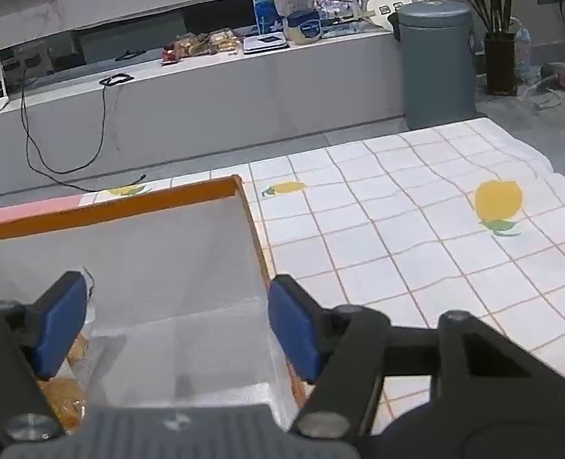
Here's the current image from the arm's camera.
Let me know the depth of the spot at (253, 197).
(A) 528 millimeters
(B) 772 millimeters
A
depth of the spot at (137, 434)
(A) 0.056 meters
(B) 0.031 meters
A
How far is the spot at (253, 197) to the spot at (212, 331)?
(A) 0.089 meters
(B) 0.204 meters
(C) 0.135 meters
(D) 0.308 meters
B
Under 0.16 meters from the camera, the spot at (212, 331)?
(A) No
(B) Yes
A
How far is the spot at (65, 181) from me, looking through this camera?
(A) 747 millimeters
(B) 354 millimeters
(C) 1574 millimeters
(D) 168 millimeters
C
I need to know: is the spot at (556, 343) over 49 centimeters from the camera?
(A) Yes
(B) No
B
